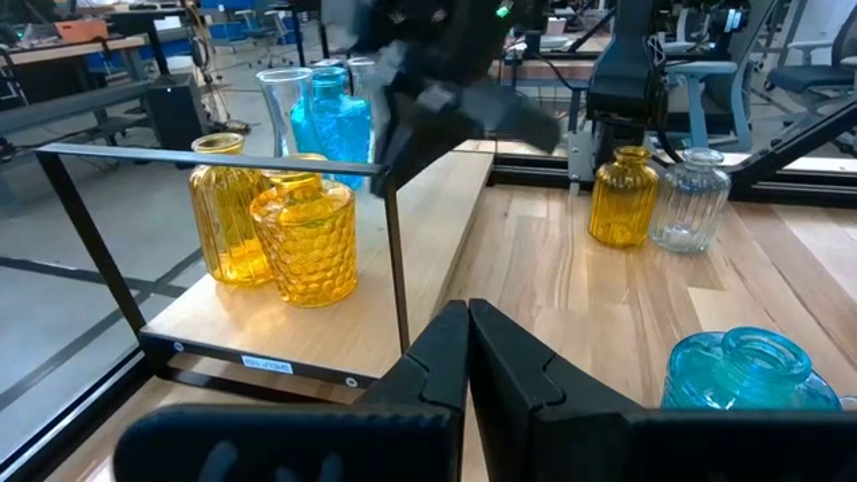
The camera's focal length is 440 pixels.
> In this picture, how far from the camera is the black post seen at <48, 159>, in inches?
9.4 inches
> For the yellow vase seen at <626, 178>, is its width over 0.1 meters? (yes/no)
No
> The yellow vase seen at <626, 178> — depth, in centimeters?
43.5 centimeters
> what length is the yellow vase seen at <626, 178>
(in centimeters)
10.1 centimeters
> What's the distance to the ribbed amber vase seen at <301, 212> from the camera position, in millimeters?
299 millimeters
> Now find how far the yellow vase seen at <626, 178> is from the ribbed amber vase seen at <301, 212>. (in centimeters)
31.9 centimeters
